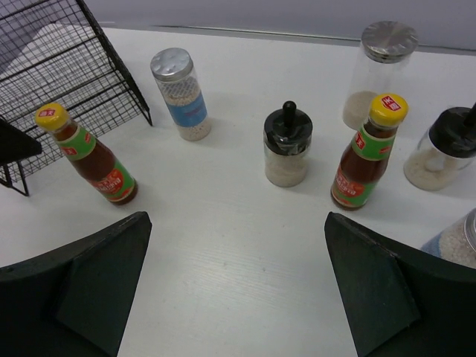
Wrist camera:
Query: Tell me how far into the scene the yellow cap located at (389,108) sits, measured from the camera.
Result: 26.6 cm.
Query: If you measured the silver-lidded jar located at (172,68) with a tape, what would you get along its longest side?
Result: 15.2 cm.
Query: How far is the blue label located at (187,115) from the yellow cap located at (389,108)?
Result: 28.7 cm.
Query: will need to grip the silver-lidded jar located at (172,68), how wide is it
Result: 5.4 cm.
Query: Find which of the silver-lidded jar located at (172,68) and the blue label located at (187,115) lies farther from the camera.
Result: The blue label.
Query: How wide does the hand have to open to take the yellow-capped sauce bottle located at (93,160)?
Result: 4.4 cm.
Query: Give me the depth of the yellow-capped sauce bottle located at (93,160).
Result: 37.1 cm.
